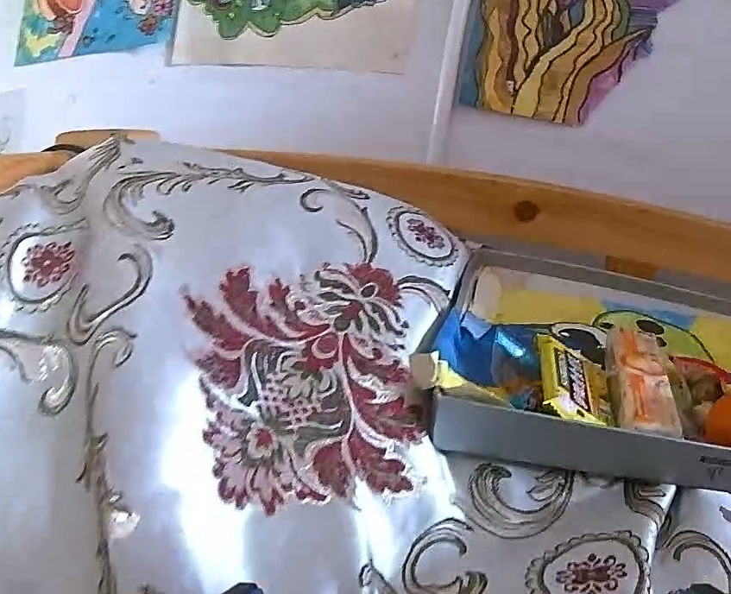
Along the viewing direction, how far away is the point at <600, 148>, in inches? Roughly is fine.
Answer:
24 in.
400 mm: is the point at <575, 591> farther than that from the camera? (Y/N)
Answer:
N.
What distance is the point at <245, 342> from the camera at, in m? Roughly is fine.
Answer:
0.36 m.
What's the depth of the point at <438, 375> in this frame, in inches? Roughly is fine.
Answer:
14 in.
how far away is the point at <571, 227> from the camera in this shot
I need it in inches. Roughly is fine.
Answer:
22 in.
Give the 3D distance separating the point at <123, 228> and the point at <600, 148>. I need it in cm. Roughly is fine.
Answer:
45 cm.
